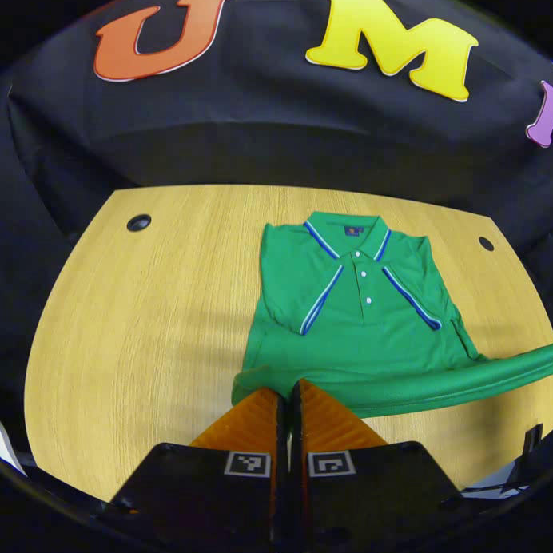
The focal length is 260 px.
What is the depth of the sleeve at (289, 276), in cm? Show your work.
Actual size ≈ 12.4 cm
Edge pixels: (260, 260), (327, 296)
Size in the image = √((327 - 260)² + (296 - 260)²) = 76 px
Depth = focal length · actual size / size in the image = 260 · 12.4 / 76 = 42.4 cm
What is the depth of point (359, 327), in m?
0.349
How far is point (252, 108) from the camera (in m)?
0.366
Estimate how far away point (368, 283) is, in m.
0.399
